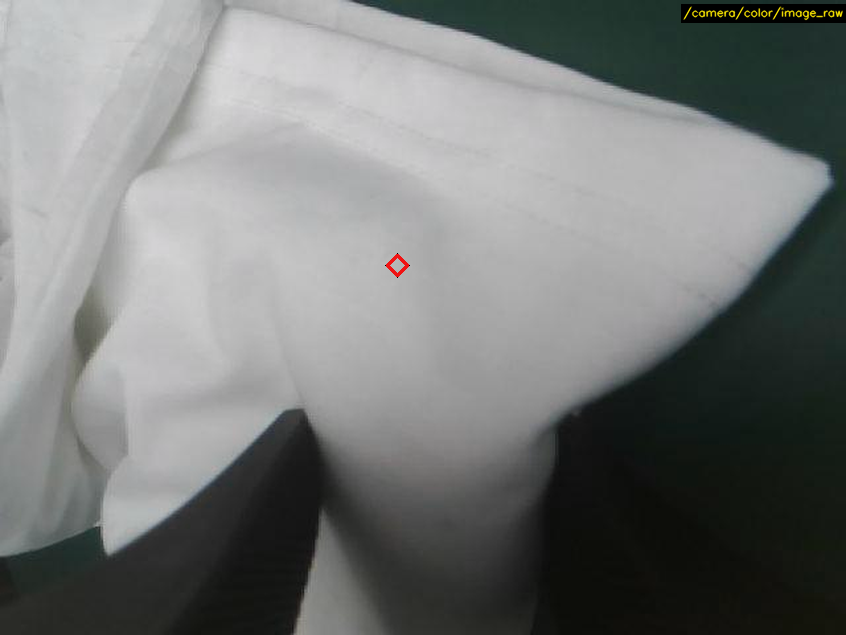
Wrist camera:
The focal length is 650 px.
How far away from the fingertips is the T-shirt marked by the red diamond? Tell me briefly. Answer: My estimate: 3.8 centimetres.
